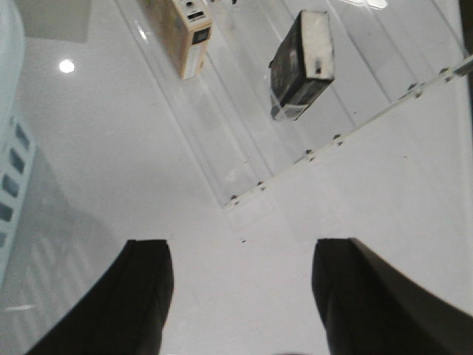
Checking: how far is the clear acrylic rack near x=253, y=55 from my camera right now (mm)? 422
